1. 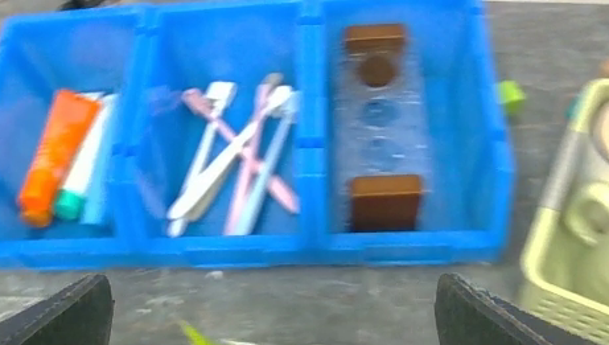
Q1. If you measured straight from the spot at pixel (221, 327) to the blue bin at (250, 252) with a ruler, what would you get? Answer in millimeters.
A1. 76mm

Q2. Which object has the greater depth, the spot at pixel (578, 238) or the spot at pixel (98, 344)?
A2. The spot at pixel (578, 238)

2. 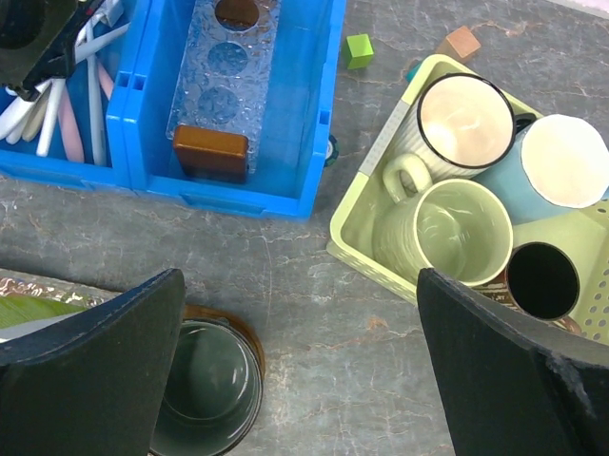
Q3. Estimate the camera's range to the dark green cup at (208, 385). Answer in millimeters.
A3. 339mm

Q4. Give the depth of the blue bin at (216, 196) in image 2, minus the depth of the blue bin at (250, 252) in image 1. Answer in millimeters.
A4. -127mm

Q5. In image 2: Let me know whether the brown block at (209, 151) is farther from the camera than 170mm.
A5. Yes

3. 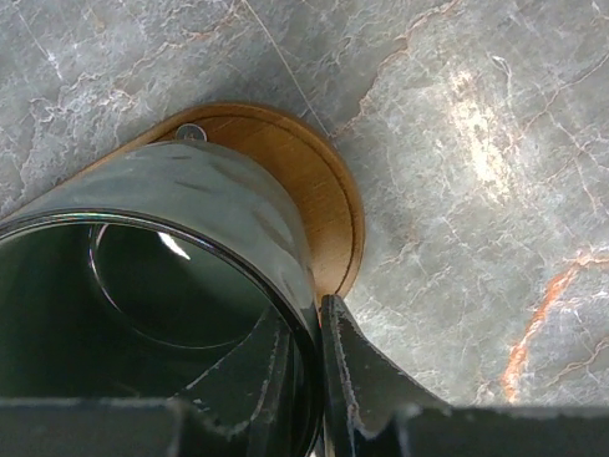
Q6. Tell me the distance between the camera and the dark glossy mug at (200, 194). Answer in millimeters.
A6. 130mm

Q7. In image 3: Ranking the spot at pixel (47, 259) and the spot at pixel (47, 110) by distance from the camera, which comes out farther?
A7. The spot at pixel (47, 110)

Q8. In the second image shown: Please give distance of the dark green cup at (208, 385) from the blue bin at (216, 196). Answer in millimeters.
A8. 158mm

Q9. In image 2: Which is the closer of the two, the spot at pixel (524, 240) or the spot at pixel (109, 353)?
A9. The spot at pixel (109, 353)

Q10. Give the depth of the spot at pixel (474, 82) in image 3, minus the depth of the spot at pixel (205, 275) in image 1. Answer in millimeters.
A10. -313mm

